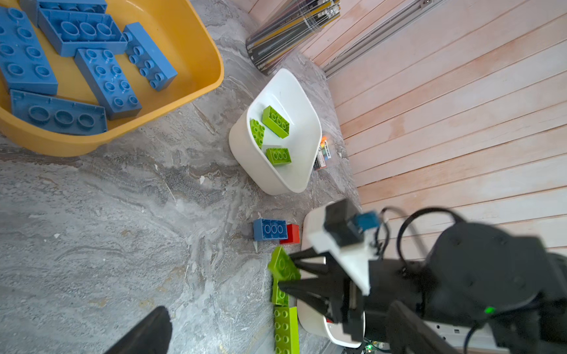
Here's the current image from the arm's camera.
The point at (17, 326) sits 15.4 centimetres from the camera.
Relative to the camera, the point at (108, 126) sits at a depth of 24.1 centimetres.
Seen from the camera, the point at (449, 276) lies at a depth of 16.3 centimetres.
The distance of the point at (17, 326) from the point at (468, 142) is about 94.0 centimetres.
Taking depth into account, the point at (126, 101) and the point at (108, 126) are 3.2 centimetres apart.
